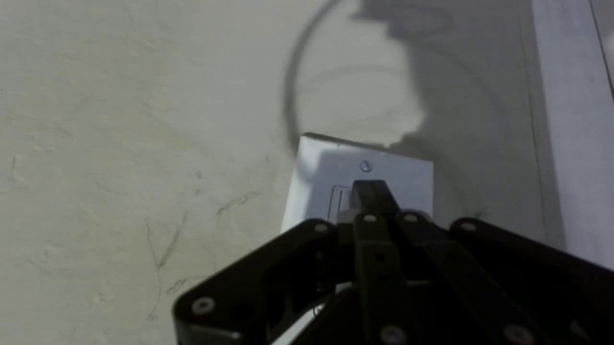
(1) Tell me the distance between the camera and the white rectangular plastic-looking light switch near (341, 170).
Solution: Approx. 0.197 meters
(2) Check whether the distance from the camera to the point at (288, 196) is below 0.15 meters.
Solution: No
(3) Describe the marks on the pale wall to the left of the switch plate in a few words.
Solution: Thin, dark scratches and scuffs
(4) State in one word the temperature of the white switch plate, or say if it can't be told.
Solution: Unknown
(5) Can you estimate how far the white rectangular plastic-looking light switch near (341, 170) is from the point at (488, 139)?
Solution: Approx. 0.103 meters
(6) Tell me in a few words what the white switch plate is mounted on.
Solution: A pale, scuffed wall
